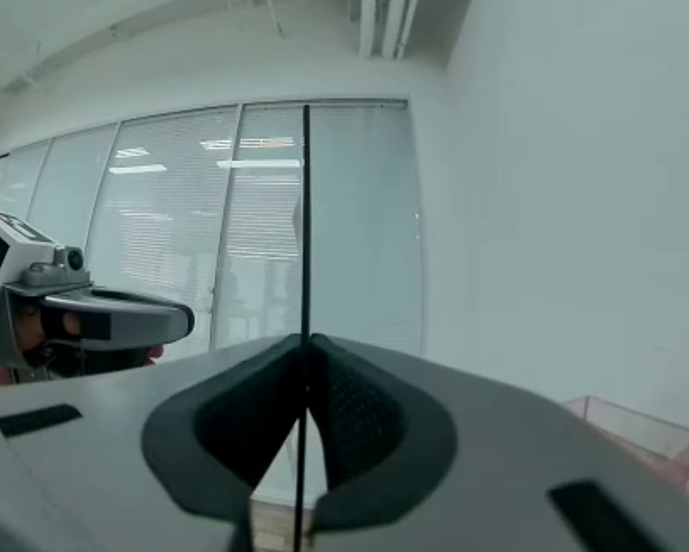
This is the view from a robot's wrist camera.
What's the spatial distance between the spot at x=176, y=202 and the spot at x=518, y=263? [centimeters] 170.4 cm
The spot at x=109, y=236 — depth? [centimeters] 121.1 cm
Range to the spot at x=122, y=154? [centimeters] 122.0 cm
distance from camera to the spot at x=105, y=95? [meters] 1.201 m
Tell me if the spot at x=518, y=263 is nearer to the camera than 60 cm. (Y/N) N
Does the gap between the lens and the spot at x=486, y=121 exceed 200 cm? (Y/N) N
